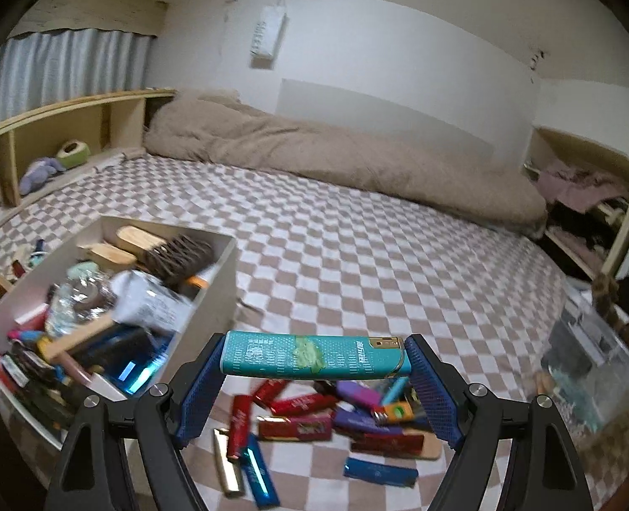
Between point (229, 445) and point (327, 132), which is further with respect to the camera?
point (327, 132)

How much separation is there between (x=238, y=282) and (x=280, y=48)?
1209mm

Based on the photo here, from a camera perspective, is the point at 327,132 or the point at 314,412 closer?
the point at 314,412

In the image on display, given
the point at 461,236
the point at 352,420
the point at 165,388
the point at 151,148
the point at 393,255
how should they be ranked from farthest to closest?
1. the point at 151,148
2. the point at 461,236
3. the point at 393,255
4. the point at 352,420
5. the point at 165,388

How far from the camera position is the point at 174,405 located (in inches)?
2.35

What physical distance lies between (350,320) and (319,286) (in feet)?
0.296

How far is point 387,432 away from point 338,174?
88.4 cm

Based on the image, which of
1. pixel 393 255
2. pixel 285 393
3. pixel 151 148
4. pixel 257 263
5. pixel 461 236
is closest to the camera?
pixel 285 393

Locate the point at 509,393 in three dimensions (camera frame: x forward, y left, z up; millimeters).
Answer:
(284, -313, -216)

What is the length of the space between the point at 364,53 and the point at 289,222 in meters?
0.996

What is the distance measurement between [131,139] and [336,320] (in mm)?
1246

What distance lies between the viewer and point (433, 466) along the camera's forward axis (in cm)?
19.5

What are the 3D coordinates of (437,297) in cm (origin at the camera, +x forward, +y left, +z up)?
(48.3, -25.0, -8.3)

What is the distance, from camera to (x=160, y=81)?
106.1 centimetres

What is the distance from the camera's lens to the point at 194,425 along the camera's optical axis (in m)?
0.062

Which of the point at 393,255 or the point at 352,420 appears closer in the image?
the point at 352,420

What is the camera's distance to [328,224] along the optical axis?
0.674m

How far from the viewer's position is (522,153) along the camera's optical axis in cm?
105.2

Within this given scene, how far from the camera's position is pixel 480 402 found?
0.188 feet

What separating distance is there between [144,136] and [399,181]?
1154 millimetres

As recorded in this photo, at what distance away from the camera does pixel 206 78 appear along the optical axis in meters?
1.070

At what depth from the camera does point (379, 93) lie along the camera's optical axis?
3.460ft

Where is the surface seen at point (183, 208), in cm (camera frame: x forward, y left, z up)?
(61.8, 34.6, 12.7)
